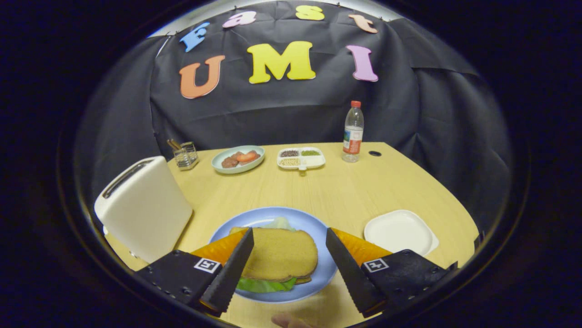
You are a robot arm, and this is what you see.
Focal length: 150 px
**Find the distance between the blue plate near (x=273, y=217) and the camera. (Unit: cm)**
Roughly 26.3 centimetres.

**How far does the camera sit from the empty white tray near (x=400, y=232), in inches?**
That's 7.8 inches.

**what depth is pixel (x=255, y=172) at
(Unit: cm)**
It's about 45.6 centimetres away.

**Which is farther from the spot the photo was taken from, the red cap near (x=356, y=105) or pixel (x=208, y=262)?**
Farther: the red cap near (x=356, y=105)

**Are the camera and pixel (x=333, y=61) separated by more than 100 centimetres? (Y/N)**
N

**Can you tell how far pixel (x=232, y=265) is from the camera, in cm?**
Maybe 7.4 centimetres.

